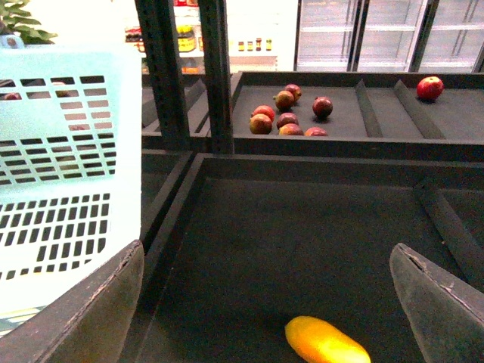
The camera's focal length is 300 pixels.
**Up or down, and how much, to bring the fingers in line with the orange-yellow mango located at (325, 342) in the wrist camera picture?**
down 336 millimetres

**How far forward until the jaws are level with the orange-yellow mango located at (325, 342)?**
179 millimetres

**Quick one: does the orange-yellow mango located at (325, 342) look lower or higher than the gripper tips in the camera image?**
lower

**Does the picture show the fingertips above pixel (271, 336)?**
yes

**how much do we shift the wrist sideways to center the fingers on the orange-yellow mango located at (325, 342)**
right 110 millimetres

